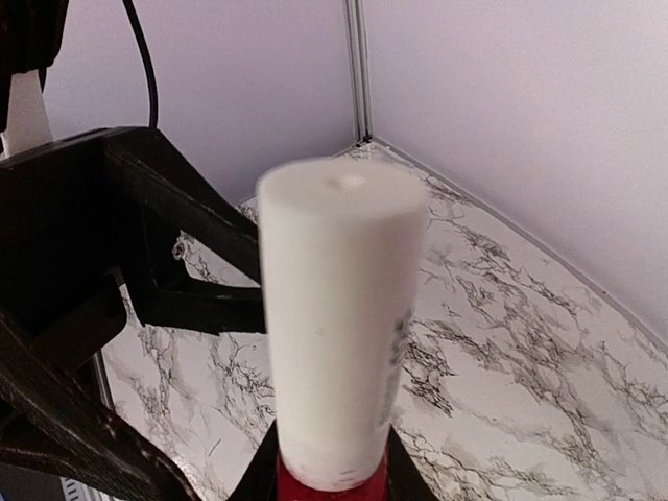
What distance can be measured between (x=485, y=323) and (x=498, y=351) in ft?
0.155

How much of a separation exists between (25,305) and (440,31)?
2.234 ft

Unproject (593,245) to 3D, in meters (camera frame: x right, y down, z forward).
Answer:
(0.439, -0.003, 0.478)

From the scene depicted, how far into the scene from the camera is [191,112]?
61.2cm

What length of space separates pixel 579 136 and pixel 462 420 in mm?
431

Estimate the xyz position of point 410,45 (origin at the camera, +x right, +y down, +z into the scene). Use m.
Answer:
(0.168, -0.397, 0.619)

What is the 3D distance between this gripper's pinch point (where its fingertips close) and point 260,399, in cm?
37.9

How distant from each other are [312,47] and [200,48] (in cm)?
24.3

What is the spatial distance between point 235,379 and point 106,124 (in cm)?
47.5

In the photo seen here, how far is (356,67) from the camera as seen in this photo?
75.6cm

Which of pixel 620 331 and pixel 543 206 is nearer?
pixel 620 331

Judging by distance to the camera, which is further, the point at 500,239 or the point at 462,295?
the point at 500,239

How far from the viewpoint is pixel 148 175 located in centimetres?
9.0

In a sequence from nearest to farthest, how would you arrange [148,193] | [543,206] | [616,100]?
[148,193] → [616,100] → [543,206]

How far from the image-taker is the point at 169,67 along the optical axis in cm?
54.1

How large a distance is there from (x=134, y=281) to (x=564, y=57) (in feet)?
1.844

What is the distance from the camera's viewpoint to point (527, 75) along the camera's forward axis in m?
0.452

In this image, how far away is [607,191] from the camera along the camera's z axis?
41.8 cm

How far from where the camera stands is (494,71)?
501 millimetres

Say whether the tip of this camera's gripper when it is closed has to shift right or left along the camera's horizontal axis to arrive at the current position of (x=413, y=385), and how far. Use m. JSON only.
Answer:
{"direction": "right", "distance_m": 0.110}

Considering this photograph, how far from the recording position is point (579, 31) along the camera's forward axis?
339 mm

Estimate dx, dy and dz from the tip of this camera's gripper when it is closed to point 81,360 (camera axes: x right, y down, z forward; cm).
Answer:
(-8.4, -1.3, 0.6)

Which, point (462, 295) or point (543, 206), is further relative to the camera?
point (543, 206)

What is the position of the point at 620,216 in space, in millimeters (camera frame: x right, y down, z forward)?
(442, -46, 413)

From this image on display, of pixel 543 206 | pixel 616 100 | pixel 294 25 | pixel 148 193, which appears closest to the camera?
pixel 148 193

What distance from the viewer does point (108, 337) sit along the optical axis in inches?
4.37

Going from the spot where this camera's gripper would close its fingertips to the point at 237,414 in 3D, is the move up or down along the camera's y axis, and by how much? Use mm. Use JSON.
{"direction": "down", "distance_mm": 162}
